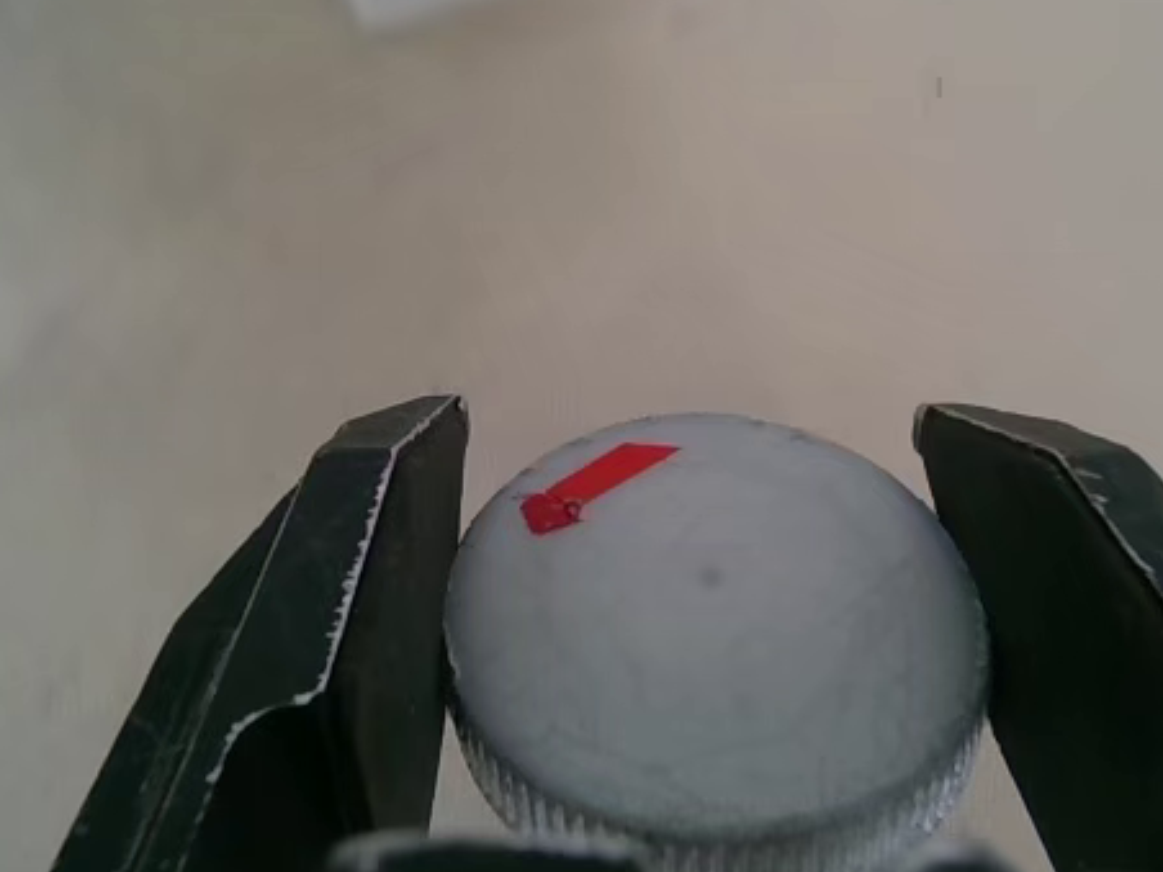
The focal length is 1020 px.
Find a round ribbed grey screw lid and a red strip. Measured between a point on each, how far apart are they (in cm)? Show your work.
Round ribbed grey screw lid: pixel (719, 628), depth ≈ 7.8 cm
Red strip: pixel (554, 510), depth ≈ 8.7 cm
Gap in the image plane ≈ 1.5 cm
Depth gap = 8.7 - 7.8 = 0.9 cm
Total distance = √(gap in the image plane² + depth gap²) = √(1.5² + 0.9²) = 1.7 cm
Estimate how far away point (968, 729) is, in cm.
7.5
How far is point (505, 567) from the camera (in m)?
0.085
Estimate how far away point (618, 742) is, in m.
0.072
